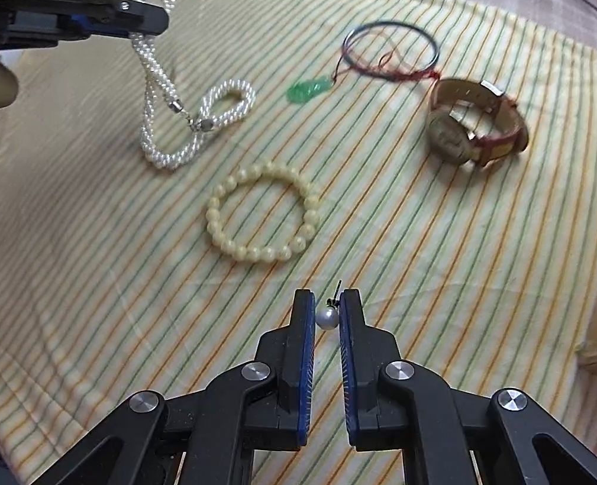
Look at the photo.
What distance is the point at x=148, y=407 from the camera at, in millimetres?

Looks like 69 millimetres.

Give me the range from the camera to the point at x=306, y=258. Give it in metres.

0.173 metres, roughly.

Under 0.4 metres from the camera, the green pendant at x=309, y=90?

Yes.

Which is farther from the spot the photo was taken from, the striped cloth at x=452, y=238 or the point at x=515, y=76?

The point at x=515, y=76, it's more distant.

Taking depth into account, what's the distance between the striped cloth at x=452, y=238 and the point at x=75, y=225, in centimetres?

approx 22.6 centimetres

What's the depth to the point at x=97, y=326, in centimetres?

Maybe 17.8 centimetres.

